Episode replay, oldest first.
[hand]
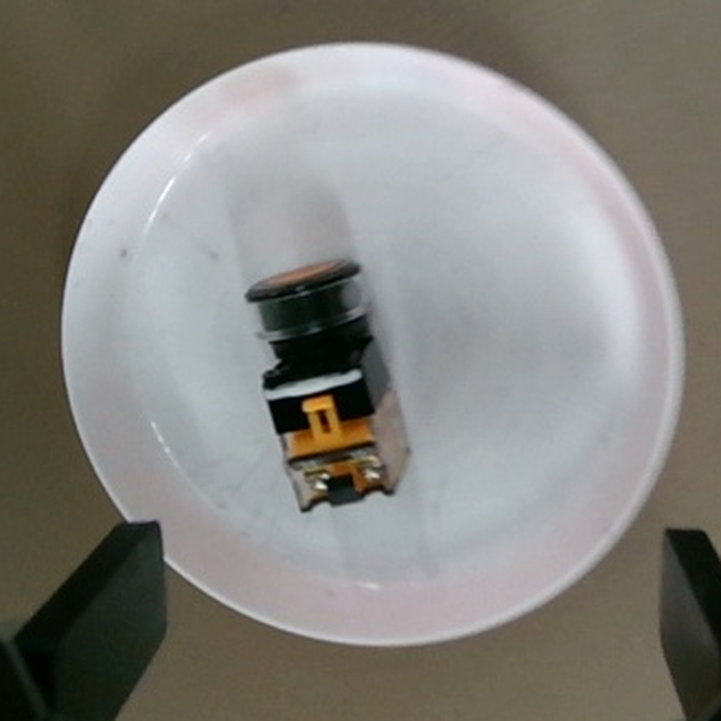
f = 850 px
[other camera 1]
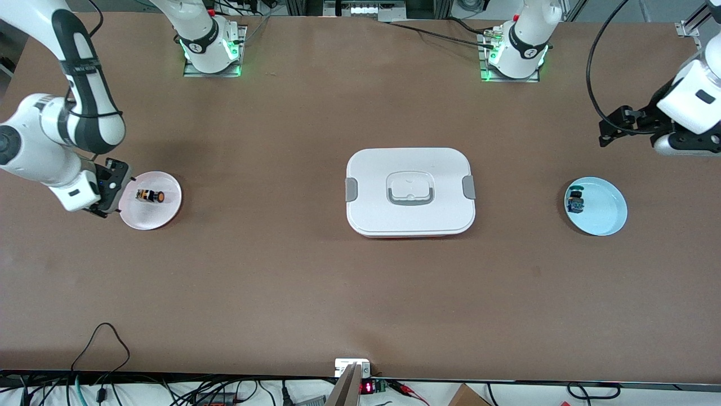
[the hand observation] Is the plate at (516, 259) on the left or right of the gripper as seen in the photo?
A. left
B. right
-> B.
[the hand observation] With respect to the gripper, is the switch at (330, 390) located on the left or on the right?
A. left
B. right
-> A.
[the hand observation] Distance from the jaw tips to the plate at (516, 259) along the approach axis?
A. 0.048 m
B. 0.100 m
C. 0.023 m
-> B.
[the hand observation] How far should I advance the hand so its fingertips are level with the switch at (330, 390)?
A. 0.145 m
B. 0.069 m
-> B.
